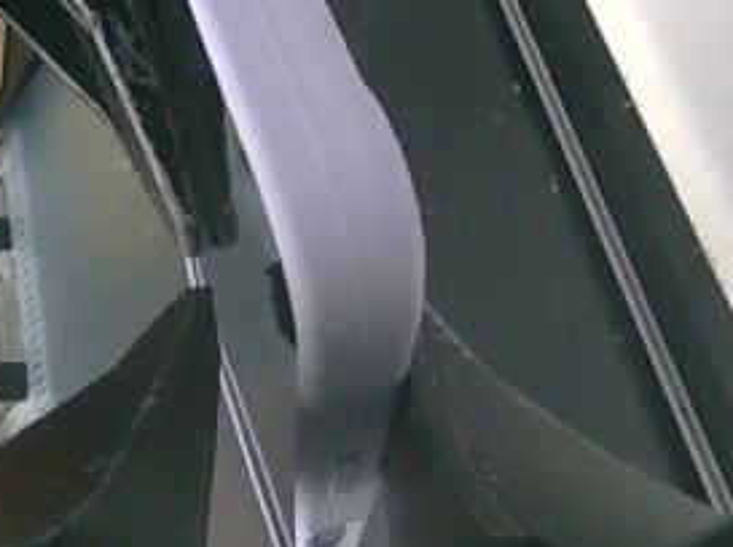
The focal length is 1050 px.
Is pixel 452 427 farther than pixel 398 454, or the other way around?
pixel 398 454

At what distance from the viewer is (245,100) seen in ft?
0.317

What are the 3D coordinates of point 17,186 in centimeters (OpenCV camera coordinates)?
(-27.6, -6.9, 80.9)

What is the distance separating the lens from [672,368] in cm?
31.4

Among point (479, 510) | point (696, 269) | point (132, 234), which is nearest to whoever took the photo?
point (479, 510)

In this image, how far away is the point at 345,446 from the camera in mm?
119

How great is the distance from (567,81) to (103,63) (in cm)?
22.3

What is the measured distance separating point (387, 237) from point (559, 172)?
0.262 meters

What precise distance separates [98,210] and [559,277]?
404 mm

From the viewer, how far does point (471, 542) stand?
70 mm

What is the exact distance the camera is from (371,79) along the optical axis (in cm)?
43.0

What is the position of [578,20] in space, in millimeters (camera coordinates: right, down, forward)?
(70, -84, 345)

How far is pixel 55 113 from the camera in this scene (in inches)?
29.12

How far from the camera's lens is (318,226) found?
0.093m

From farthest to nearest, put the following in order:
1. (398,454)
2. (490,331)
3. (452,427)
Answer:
1. (490,331)
2. (398,454)
3. (452,427)

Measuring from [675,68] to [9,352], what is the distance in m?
0.615

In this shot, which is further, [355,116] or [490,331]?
[490,331]

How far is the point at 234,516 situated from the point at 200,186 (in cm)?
37.5

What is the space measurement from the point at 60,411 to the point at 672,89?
0.842 ft

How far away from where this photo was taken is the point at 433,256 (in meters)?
0.394

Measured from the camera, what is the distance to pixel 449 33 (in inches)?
15.41

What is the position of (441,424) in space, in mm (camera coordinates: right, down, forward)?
(7, 13, 95)
